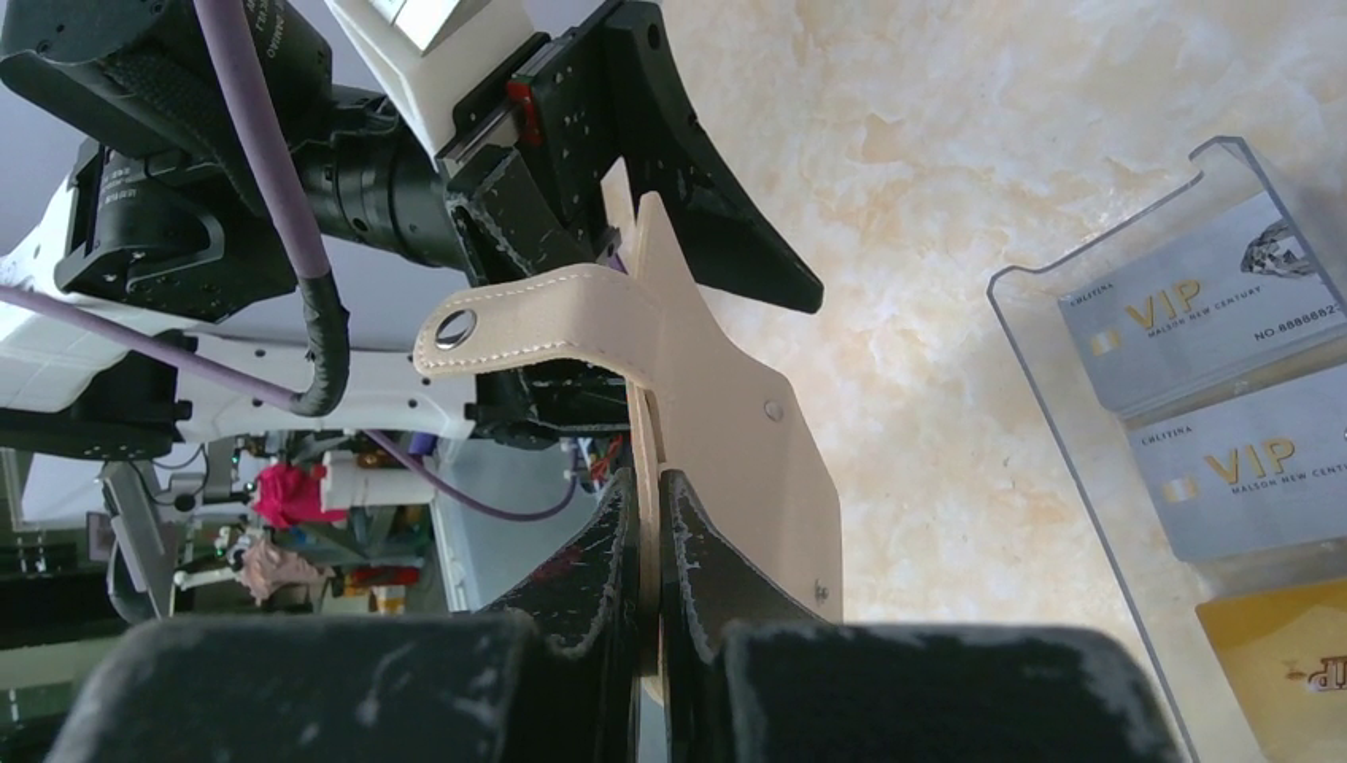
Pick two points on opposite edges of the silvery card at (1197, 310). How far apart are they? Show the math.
Physical span ≈ 5.7 cm
Opposite edges: (1165, 245), (1230, 375)
Apparent span = sqrt((1230 - 1165)^2 + (375 - 245)^2) = 145 px
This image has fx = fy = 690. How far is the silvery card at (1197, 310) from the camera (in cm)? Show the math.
Distance = focal length * physical span / apparent span = 690 * 5.7 / 145 = 27.1 cm
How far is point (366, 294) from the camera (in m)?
0.81
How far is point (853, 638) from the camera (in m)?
0.03
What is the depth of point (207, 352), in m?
0.46
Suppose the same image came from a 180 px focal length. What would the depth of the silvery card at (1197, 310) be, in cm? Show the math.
Distance = focal length * physical span / apparent span = 180 * 5.7 / 145 = 7.1 cm
